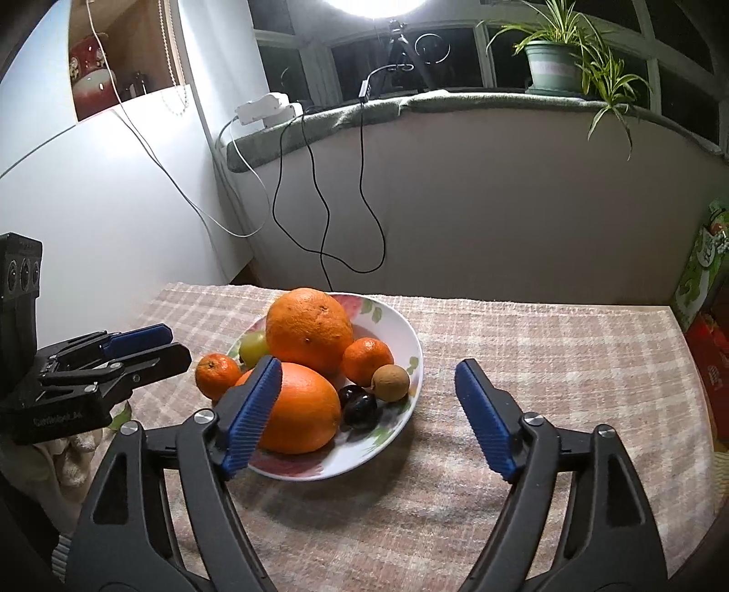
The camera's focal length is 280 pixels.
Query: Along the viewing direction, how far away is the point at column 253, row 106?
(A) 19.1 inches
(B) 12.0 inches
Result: A
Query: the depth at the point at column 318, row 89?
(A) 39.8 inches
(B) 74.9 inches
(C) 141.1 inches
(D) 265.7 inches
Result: A
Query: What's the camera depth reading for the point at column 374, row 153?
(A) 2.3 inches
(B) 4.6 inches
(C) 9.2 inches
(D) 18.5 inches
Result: D
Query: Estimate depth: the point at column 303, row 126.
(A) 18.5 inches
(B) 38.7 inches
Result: A
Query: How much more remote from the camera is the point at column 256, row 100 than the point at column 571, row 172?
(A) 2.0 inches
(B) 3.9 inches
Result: B
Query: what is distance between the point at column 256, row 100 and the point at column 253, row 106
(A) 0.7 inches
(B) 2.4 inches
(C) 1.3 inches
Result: A
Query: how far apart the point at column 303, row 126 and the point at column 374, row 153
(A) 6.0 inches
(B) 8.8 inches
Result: A
